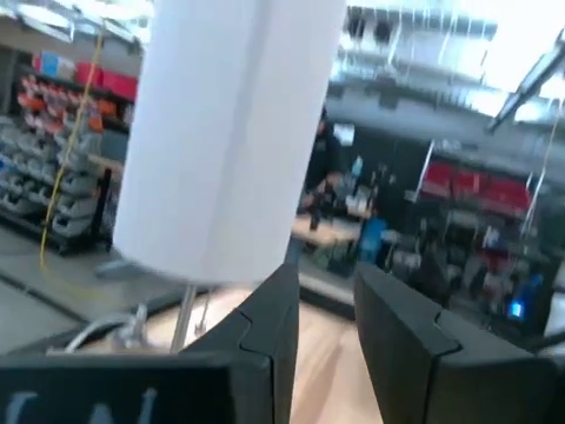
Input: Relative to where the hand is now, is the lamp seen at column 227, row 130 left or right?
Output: left
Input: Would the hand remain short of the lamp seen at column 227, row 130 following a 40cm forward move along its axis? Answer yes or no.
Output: no
